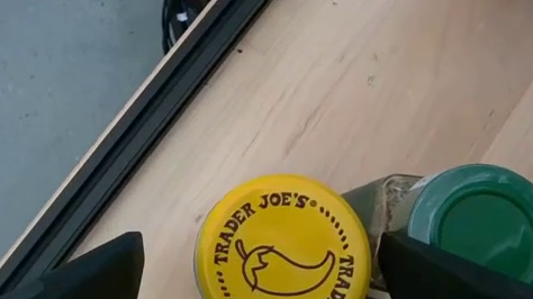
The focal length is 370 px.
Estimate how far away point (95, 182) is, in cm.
19.1
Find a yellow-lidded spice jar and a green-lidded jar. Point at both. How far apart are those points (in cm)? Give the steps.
Yellow-lidded spice jar: pixel (282, 261), depth ~ 9.3 cm
Green-lidded jar: pixel (485, 219), depth ~ 9.6 cm
Difference across the image ~ 5.5 cm
Depth difference = 9.6 - 9.3 = 0.3 cm
Distance = sqrt(difference across the image**2 + depth difference**2) = sqrt(5.5**2 + 0.3**2) = 5.5 cm
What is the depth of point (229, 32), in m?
0.204
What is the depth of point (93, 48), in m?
1.071
